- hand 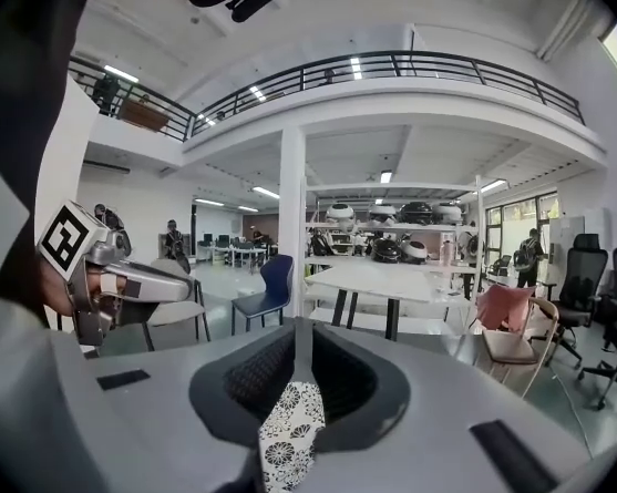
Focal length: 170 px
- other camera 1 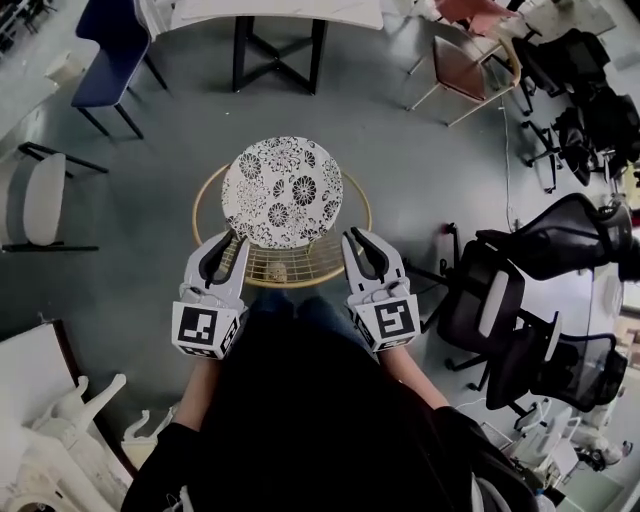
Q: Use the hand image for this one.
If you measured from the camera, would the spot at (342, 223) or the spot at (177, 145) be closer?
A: the spot at (342, 223)
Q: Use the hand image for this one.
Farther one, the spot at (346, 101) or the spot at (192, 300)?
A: the spot at (346, 101)
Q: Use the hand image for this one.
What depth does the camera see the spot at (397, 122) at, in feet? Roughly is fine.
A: 5 feet
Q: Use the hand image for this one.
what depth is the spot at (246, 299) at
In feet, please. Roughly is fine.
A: 5 feet
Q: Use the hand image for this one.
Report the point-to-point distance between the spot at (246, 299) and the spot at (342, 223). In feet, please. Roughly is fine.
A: 4 feet
